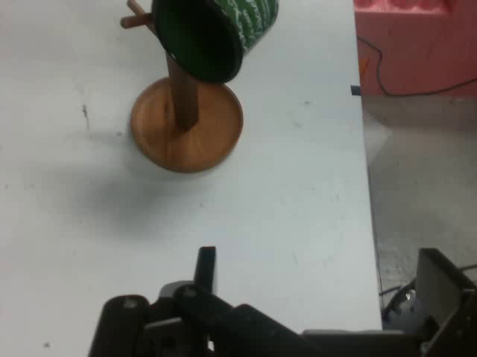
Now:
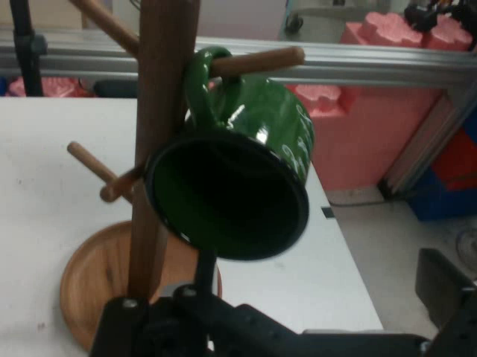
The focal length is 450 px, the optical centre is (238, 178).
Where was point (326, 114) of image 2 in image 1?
[426, 12]
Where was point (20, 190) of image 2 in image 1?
[118, 44]
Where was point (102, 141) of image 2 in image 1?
hidden
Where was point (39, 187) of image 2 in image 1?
[131, 43]
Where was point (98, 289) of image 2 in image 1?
[157, 117]
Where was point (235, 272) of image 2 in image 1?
[260, 124]
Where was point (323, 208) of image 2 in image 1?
[352, 86]
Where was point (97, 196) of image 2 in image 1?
hidden
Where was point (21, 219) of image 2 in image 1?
[116, 64]
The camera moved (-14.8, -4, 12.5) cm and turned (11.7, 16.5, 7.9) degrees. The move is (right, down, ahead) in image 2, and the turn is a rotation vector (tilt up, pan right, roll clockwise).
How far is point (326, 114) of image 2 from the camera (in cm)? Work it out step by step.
In image 1: (426, 12)
Lens distortion: small
Corrected for the turn = (426, 12) rotated by (-11.7, -16.5, -7.9) degrees = (266, 105)
Parallax in x = 266 − 326 = -60 px
Pixels from centre = 266 − 238 = 28 px
Depth = (focal length × move right − pixels from centre × move ahead) / parallax = (450 × (-14.8) − 28 × 12.5) / (-60) = (-6660 − 350) / (-60) = -7010 / (-60) = 116.8 cm
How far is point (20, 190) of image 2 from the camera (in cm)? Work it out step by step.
In image 1: (118, 44)
Lens distortion: small
Corrected for the turn = (118, 44) rotated by (-11.7, -16.5, -7.9) degrees = (-42, 157)
Parallax in x = -42 − 20 = -62 px
Pixels from centre = -42 − 238 = -280 px
Depth = (focal length × move right − pixels from centre × move ahead) / parallax = (450 × (-14.8) − (-280) × 12.5) / (-62) = (-6660 − (-3500)) / (-62) = -3160 / (-62) = 51.0 cm
